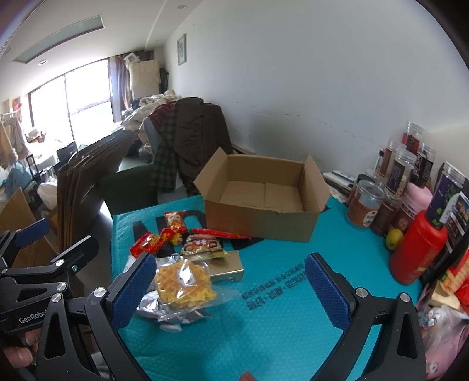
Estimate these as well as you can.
Work out how far the cardboard box at (253, 196) is from the camera's viewpoint. Answer in cm. 49.7
Measure the width of the cardboard box at (253, 196) from the image. Answer in cm. 25.3
